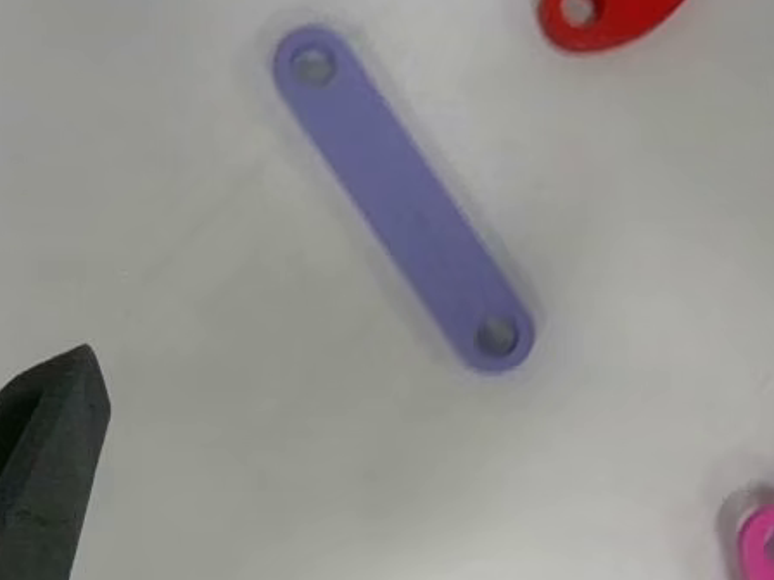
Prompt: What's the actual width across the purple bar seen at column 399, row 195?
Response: Something like 0.7 in.

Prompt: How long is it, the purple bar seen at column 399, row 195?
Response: Around 3.4 in long.

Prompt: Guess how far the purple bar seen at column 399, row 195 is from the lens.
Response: 9.6 in.

